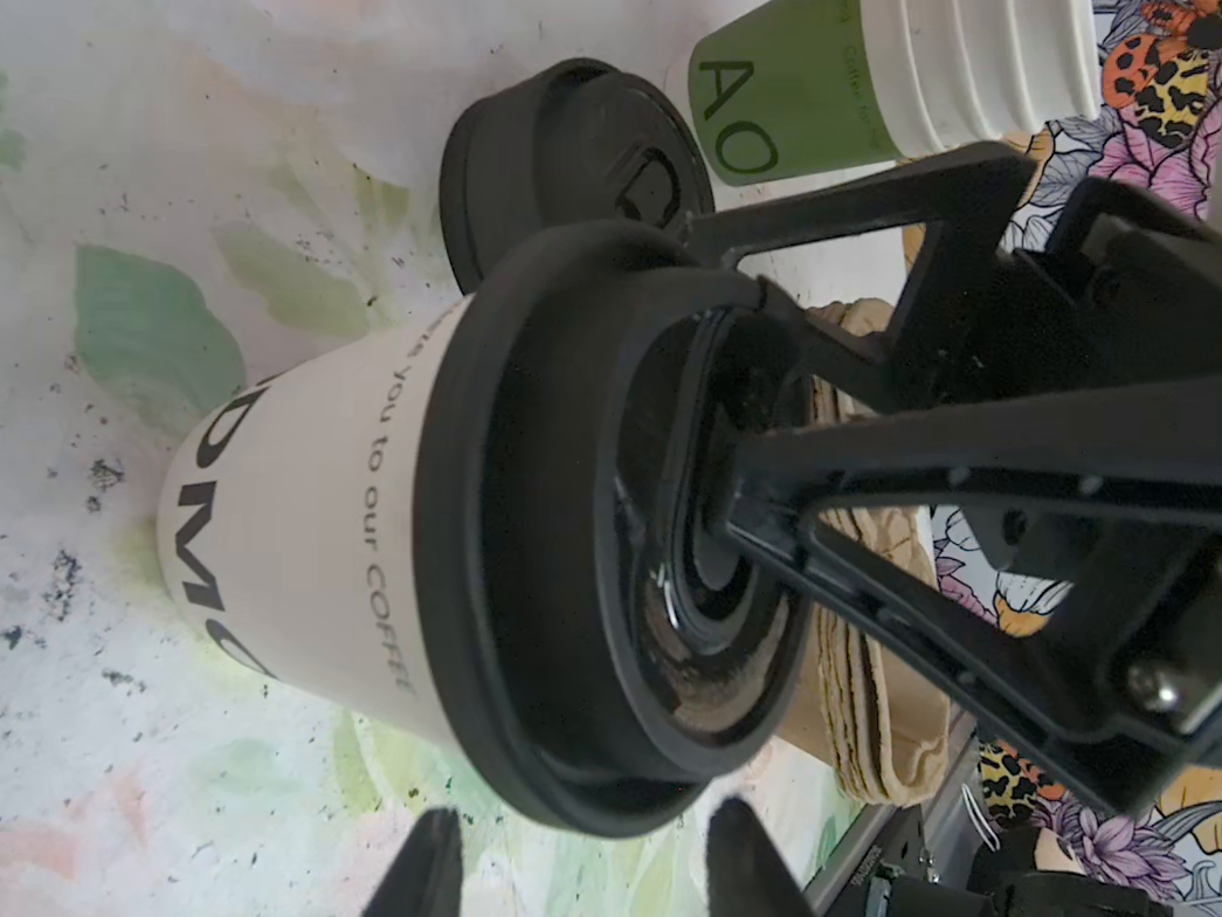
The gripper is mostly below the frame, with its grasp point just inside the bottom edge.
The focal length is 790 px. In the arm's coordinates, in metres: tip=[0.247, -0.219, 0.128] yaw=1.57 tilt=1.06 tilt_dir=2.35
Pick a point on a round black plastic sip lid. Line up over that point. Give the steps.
Round black plastic sip lid: at (566, 150)
Where the gripper would land: (135, 739)
Error right in the picture ≈ 0.083 m
Error up in the picture ≈ 0.143 m
Picture right, in the arm's axes = (cos(yaw), sin(yaw)) = (cos(1.57), sin(1.57)) = (0.001, 1.000)
Picture up, in the arm's axes = (-sin(yaw), cos(yaw)) = (-1.000, 0.001)
Move = error right * picture right + error up * picture up = 0.083 * (0.001, 1.000) + 0.143 * (-1.000, 0.001) = (-0.143, 0.083) m
Target = tip + move = (0.247, -0.219) + (-0.143, 0.083) = (0.104, -0.136) m
Distance to move = sqrt((-0.143)^2 + 0.083^2) = 0.165 m
Lined up before moving (within 0.02 m)? 0.165 >= 0.02, so no
